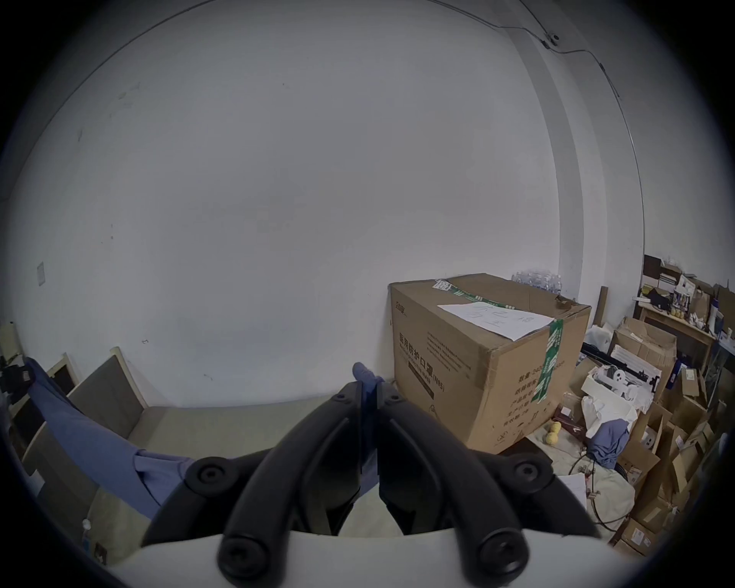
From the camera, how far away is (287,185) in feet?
2.379

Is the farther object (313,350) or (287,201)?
(313,350)

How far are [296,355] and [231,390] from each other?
1.348 ft

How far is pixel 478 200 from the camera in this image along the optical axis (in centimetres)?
91.7

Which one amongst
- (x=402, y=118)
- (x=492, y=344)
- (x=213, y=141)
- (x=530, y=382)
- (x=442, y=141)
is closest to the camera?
(x=492, y=344)

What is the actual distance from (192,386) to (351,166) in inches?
50.53

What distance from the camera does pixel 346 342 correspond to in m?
0.947

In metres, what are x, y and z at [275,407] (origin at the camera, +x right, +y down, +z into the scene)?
(-0.429, 0.531, 0.880)

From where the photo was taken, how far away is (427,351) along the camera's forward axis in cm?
65.8

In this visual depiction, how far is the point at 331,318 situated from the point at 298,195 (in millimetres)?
515

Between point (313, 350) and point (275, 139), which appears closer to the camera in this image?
point (275, 139)

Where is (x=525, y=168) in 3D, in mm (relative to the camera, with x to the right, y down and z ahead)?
(969, -768, 951)

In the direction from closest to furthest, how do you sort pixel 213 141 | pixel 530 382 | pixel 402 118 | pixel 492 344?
1. pixel 492 344
2. pixel 530 382
3. pixel 213 141
4. pixel 402 118

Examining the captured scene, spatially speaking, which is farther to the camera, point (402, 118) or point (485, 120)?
point (485, 120)

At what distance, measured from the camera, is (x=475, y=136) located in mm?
827

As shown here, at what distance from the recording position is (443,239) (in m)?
0.919

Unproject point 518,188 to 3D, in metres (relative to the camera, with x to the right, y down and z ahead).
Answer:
(0.878, -0.614, 0.969)

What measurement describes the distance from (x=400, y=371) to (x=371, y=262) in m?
0.508

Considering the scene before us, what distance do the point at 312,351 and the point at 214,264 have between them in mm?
555

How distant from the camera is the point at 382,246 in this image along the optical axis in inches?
34.30

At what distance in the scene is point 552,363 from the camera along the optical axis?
45.5cm

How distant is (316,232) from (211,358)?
2.465 ft

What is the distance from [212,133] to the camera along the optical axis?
580 mm
